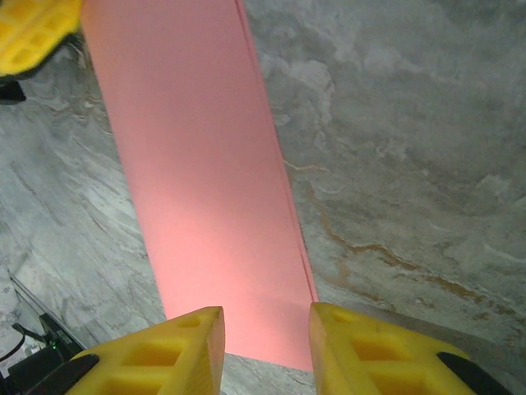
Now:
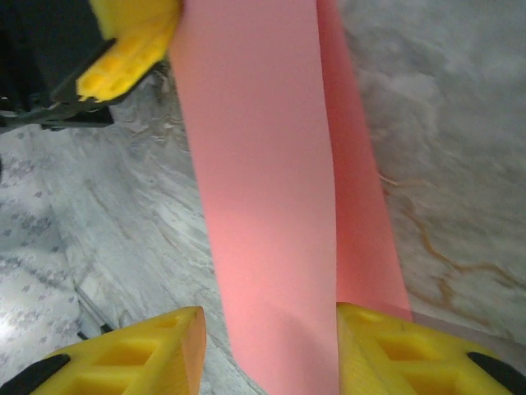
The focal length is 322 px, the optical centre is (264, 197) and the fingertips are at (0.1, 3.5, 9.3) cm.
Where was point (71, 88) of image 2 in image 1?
out of view
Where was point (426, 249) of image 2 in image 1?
[326, 231]
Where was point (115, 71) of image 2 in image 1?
[9, 40]
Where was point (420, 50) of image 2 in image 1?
[312, 37]
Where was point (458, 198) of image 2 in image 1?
[349, 183]
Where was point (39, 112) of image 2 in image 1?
out of view
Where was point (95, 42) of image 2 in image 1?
out of view
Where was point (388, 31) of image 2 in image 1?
[284, 15]
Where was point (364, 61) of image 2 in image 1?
[265, 44]
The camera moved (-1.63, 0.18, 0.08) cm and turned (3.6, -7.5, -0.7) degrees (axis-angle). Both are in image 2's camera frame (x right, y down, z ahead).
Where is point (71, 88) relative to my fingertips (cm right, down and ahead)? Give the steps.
In image 1: out of view, so can't triangulate
Depth: about 13.7 cm
Right of the camera = (x - centre x) * depth / focal length = (71 - 264) * 13.7 / 322 = -8.2 cm
Down from the camera = (y - centre y) * depth / focal length = (88 - 197) * 13.7 / 322 = -4.6 cm
Offset = (right, down, depth) - fingertips = (-8.2, -4.6, 13.7) - (0.1, 3.5, 9.3) = (-8.3, -8.1, 4.4) cm
Between the fingers? no
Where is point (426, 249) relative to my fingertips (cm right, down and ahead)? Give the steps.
In image 1: (326, 231)
Lens distortion: small
With the camera's turn undone = (326, 231) rotated by (-3.6, 7.5, 0.7) degrees = (371, 254)
Shift in x = 371 - 426 = -55 px
Pixels from centre = 371 - 264 = 107 px
Depth = (focal length * move right - pixels from centre * move ahead) / shift = (322 * (-1.63) - 107 * 0.08) / (-55) = (-524.86 - 8.56) / (-55) = -533.42 / (-55) = 9.7 cm
Right of the camera = (x - centre x) * depth / focal length = (426 - 264) * 9.7 / 322 = 4.9 cm
Down from the camera = (y - centre y) * depth / focal length = (249 - 197) * 9.7 / 322 = 1.6 cm
Offset = (right, down, depth) - fingertips = (4.9, 1.6, 9.7) - (0.1, 3.5, 9.3) = (4.8, -1.9, 0.4) cm
Between the fingers? maybe
